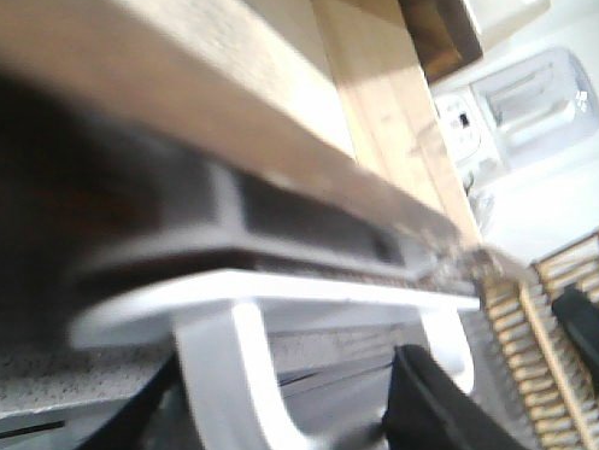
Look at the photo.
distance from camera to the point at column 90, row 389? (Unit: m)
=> 0.271 m.
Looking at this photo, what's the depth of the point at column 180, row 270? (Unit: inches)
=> 3.9 in.
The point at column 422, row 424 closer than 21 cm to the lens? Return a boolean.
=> True
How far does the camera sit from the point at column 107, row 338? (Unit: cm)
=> 10.8 cm.
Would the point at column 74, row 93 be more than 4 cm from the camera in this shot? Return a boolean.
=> True
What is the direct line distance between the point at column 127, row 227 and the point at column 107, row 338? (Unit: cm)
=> 3.7 cm.
